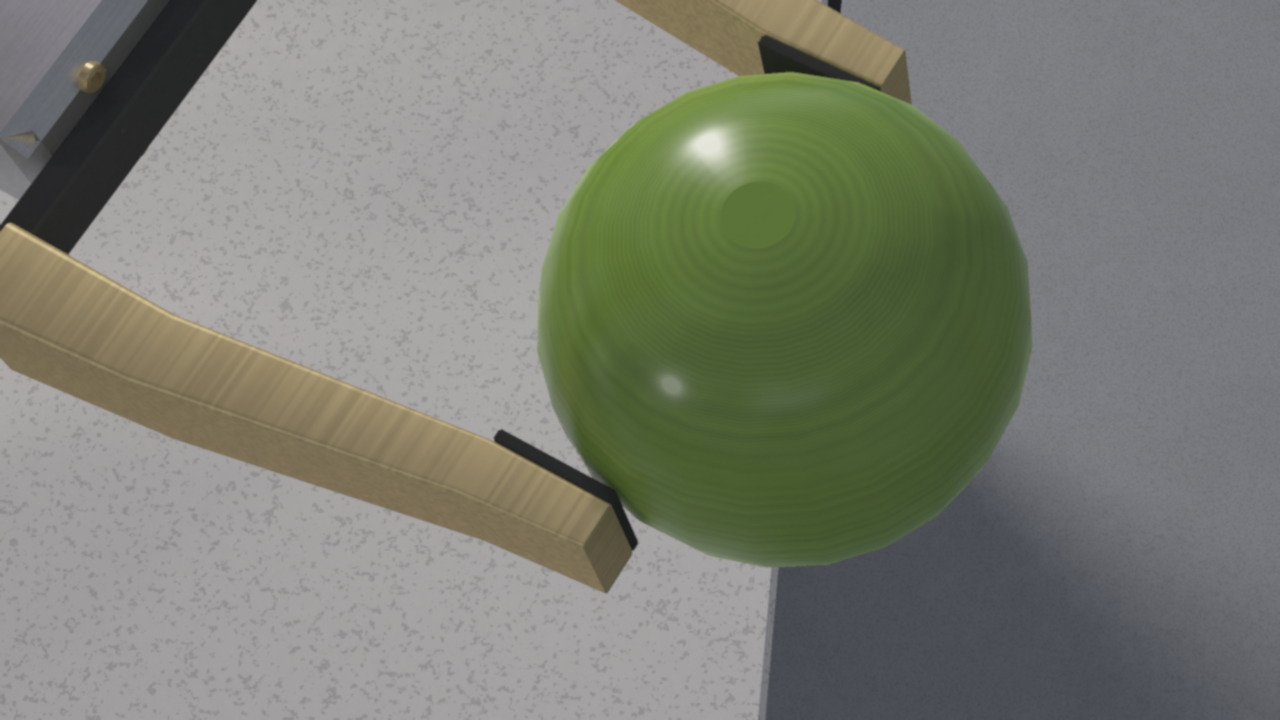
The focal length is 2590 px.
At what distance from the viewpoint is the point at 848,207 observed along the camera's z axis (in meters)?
0.342

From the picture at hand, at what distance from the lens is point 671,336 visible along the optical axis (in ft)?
1.120

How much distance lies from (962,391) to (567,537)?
58mm

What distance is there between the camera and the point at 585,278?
351mm

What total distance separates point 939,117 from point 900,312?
130.4 cm

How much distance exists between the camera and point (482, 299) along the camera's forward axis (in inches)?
30.22

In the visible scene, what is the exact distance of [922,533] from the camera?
4.794ft

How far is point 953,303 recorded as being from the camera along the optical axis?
34.3 cm

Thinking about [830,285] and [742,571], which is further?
[742,571]

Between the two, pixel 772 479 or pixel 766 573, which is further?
pixel 766 573

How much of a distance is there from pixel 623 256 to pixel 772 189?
0.022 m

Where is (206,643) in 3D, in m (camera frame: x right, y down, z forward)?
(-0.118, 0.077, 0.705)

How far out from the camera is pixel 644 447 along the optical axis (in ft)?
1.143

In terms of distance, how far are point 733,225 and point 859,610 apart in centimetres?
110.9

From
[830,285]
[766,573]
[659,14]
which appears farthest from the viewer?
[766,573]

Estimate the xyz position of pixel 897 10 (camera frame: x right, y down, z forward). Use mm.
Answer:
(166, -226, 1674)

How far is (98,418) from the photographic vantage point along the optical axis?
744 mm

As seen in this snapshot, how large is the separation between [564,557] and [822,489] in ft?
0.139

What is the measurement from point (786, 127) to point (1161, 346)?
121.8cm

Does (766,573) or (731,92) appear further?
(766,573)

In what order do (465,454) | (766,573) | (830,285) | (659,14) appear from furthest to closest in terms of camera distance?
(766,573) > (659,14) > (465,454) > (830,285)

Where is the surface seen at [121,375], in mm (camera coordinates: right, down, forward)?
(-75, 2, 377)

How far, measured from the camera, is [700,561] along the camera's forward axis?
0.720m
